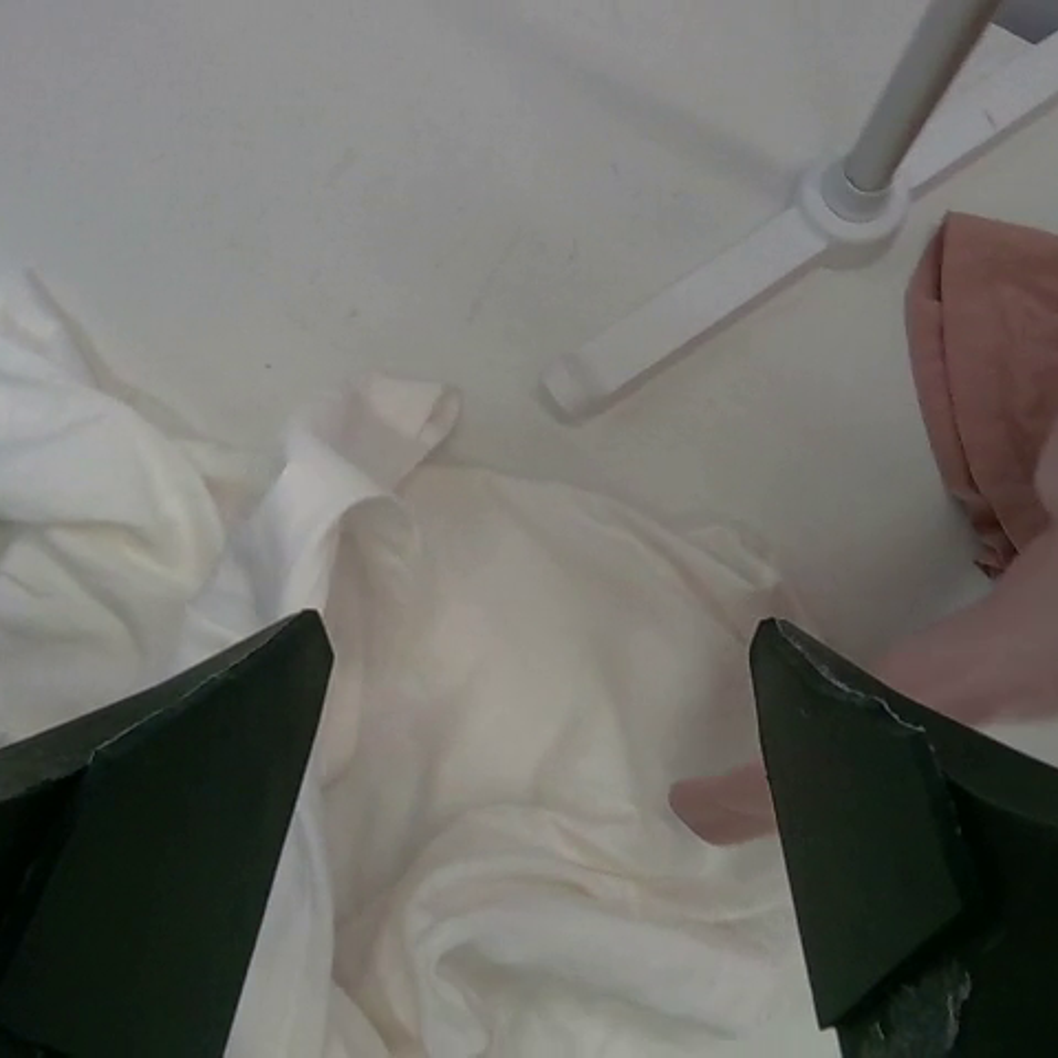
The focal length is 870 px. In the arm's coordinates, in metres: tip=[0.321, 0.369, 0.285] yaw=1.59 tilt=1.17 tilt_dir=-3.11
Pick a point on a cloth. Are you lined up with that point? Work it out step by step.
Cloth: pixel (492, 887)
Where the gripper would land if lowered straight down: (588, 737)
Error right in the picture ≈ -0.043 m
Error up in the picture ≈ -0.066 m
Picture right, in the arm's axes = (cos(yaw), sin(yaw)) = (cos(1.59), sin(1.59)) = (-0.019, 1.000)
Picture up, in the arm's axes = (-sin(yaw), cos(yaw)) = (-1.000, -0.019)
Move = error right × picture right + error up × picture up = -0.043 × (-0.019, 1.000) + (-0.066) × (-1.000, -0.019) = (0.067, -0.042) m
Target = tip + move = (0.321, 0.369) + (0.067, -0.042) = (0.388, 0.327) m
Distance to move = √(0.067² + (-0.042)²) = 0.079 m
Lined up (within 0.02 m)? 0.079 ≥ 0.02, so no
